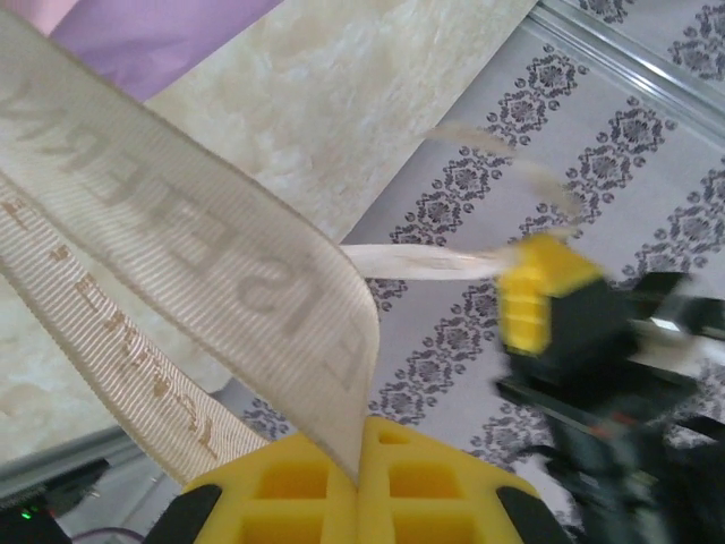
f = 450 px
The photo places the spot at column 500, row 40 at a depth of 57 centimeters.
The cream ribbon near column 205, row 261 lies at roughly 7 centimeters from the camera.
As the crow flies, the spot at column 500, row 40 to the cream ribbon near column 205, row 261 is 62 centimeters.
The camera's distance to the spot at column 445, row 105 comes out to 57 centimeters.
